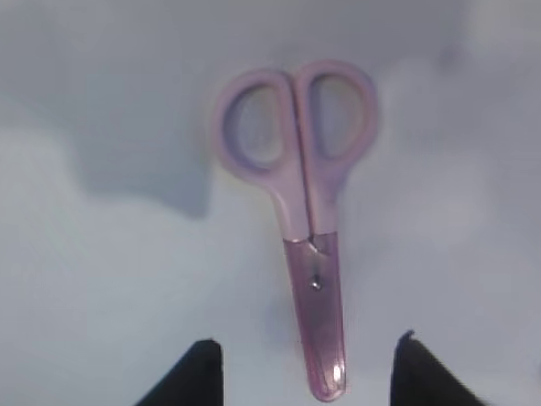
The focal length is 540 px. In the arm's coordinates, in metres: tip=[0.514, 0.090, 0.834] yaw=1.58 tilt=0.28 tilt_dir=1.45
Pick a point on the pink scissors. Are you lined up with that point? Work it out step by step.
Pink scissors: pixel (304, 209)
Spot straight below the gripper: (251, 251)
Offset right in the picture ≈ 0.017 m
Offset up in the picture ≈ 0.014 m
Picture right, in the arm's axes = (cos(yaw), sin(yaw)) = (cos(1.58), sin(1.58)) = (-0.009, 1.000)
Picture up, in the arm's axes = (-sin(yaw), cos(yaw)) = (-1.000, -0.009)
Move = offset right · picture right + offset up · picture up = 0.017 · (-0.009, 1.000) + 0.014 · (-1.000, -0.009) = (-0.014, 0.017) m
Goal = tip + move = (0.514, 0.090) + (-0.014, 0.017) = (0.500, 0.107) m
Distance to move = √((-0.014)² + 0.017²) = 0.022 m
Lined up (within 0.02 m)? 0.022 ≥ 0.02, so no
